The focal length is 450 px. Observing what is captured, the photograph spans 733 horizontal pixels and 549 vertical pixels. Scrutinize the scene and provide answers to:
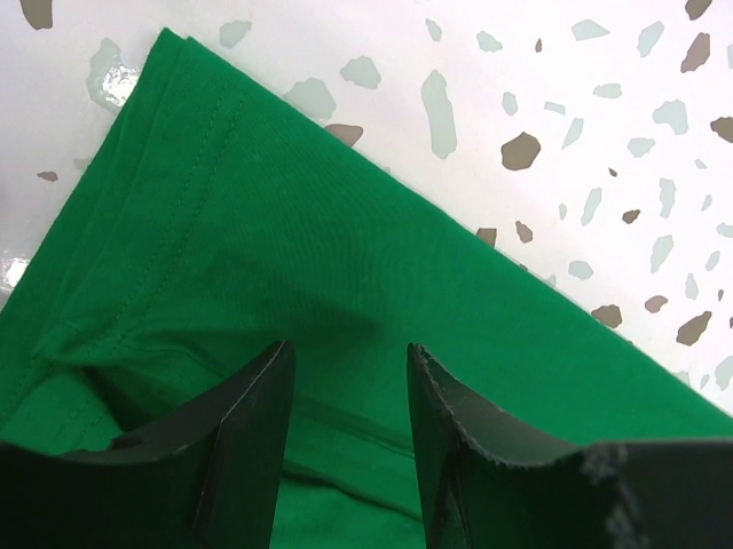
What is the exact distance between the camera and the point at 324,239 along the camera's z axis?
16.0cm

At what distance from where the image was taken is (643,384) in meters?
0.220

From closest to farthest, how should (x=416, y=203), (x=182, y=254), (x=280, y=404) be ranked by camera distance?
(x=280, y=404) < (x=182, y=254) < (x=416, y=203)

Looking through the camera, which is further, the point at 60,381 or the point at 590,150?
the point at 590,150

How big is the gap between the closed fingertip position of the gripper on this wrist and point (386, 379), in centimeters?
3.6

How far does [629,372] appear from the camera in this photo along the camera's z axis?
0.216 meters

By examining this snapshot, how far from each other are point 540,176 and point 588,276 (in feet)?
0.173

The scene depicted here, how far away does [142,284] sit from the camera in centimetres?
14.3

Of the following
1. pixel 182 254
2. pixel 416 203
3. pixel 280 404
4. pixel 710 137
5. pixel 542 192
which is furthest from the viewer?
pixel 710 137

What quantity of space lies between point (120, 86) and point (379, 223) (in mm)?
94

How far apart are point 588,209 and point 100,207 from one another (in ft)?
0.622

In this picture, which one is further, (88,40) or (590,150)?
(590,150)

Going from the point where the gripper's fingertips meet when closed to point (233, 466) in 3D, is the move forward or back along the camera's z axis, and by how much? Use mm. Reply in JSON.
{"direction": "back", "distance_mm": 68}

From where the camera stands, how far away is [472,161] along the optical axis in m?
0.176

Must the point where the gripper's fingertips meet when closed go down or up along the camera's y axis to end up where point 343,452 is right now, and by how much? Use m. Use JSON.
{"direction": "down", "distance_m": 0.045}

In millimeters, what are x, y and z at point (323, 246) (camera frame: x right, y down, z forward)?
(-18, -11, 160)

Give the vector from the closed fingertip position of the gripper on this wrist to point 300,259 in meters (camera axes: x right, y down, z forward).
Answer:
(-0.018, -0.031, 0.010)

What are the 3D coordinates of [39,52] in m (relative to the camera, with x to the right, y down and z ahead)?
(-0.098, -0.067, 0.130)

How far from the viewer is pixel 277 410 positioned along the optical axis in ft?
0.388

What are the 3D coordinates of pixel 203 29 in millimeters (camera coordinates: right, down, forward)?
(-55, -80, 141)

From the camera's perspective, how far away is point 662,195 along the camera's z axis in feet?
0.681

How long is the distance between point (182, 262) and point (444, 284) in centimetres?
9.6

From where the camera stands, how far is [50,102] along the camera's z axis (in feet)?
0.436

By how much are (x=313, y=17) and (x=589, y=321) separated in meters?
0.168

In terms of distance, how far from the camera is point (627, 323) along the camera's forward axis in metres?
0.215

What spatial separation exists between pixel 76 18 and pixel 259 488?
14.3 centimetres

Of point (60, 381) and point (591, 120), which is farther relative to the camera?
point (591, 120)
